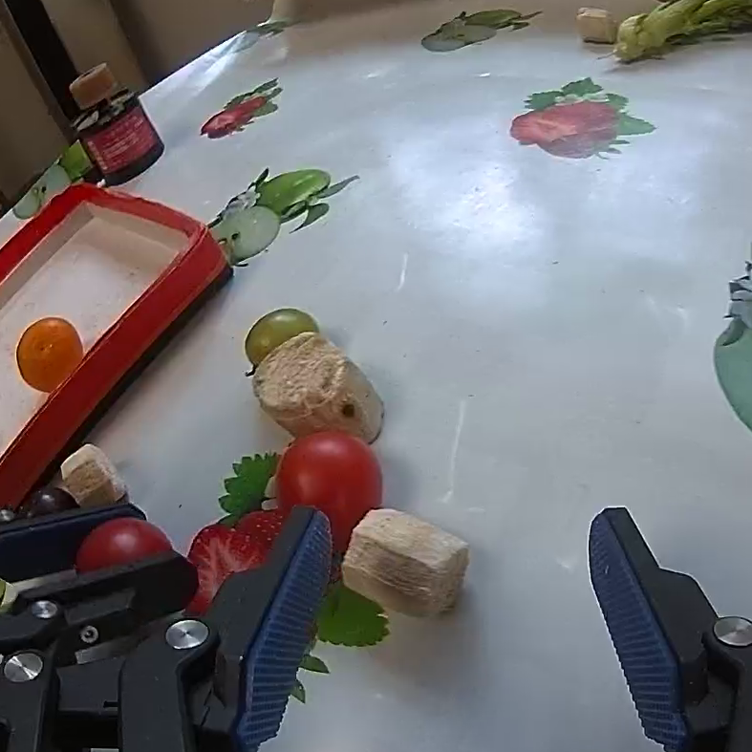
A grasp on the beige chunk seen at (311, 388) requires a jaw opening of about 29 mm.
Lengthwise, the beige chunk seen at (311, 388) comes in at around 42 mm.
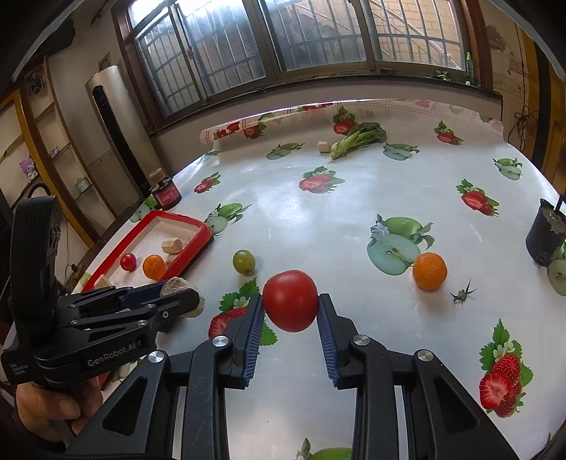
A grasp on the green fruit seen at (244, 261) requires a jaw opening of about 26 mm.
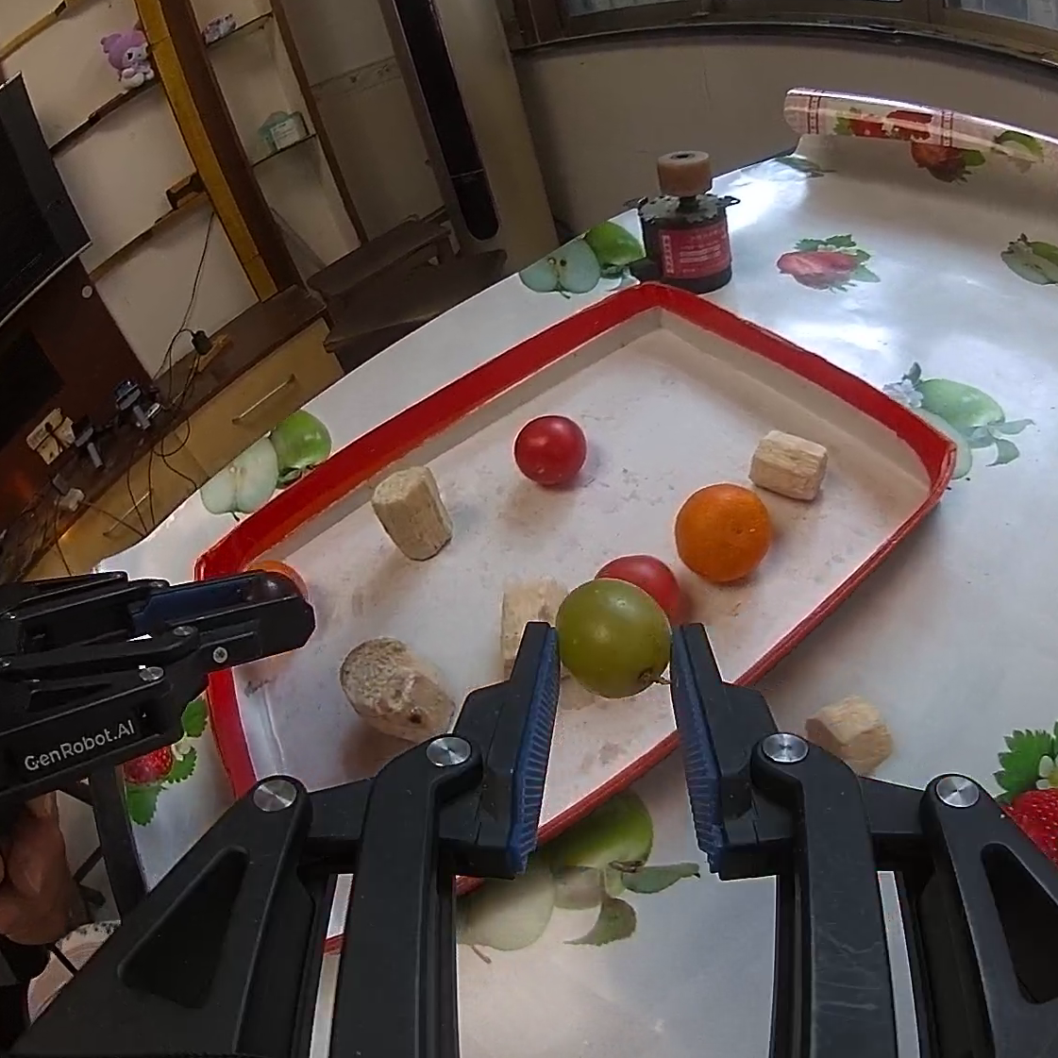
A grasp on the tomato seen at (549, 447) requires a jaw opening of about 31 mm.
